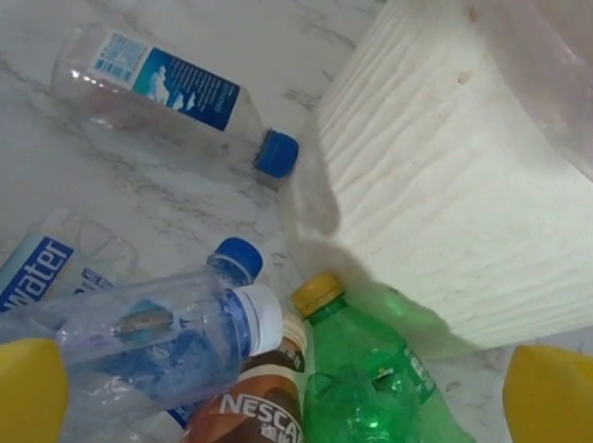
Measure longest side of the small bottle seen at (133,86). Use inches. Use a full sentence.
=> Measured end to end, the small bottle seen at (133,86) is approximately 6.4 inches.
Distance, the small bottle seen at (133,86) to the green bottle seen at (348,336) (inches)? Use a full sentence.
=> Taking depth into account, the small bottle seen at (133,86) and the green bottle seen at (348,336) are 7.9 inches apart.
